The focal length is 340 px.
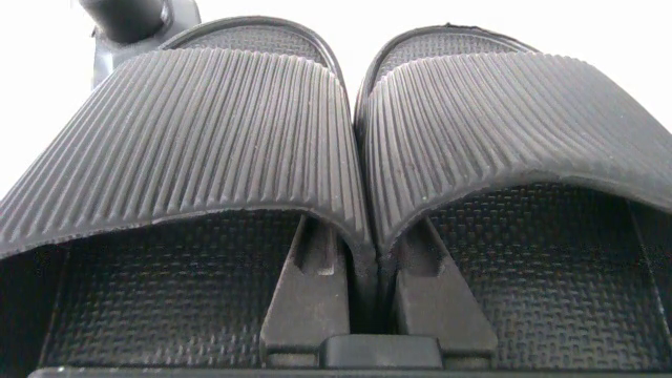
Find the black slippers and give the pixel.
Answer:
(243,126)

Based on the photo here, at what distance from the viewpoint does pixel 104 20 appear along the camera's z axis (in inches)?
13.04

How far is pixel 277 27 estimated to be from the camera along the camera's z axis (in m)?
0.153

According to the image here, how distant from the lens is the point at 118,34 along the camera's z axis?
0.344 metres
